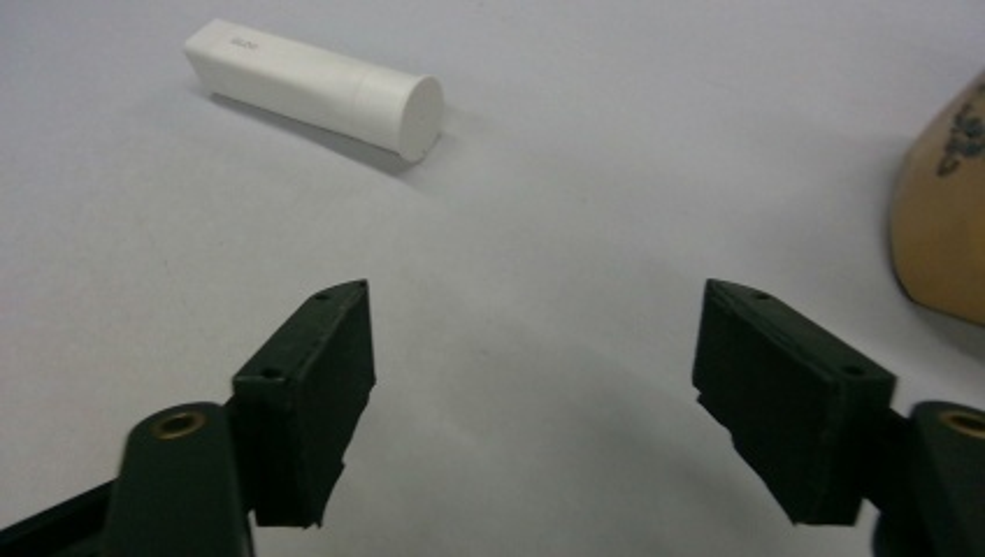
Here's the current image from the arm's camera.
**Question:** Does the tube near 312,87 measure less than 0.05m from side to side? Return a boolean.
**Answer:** True

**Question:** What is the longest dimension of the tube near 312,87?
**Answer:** It's about 9.1cm long.

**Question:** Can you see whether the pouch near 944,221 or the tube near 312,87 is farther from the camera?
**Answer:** The tube is the farther one.

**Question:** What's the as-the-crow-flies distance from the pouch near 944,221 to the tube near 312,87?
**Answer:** Roughly 17.6cm in a straight line.

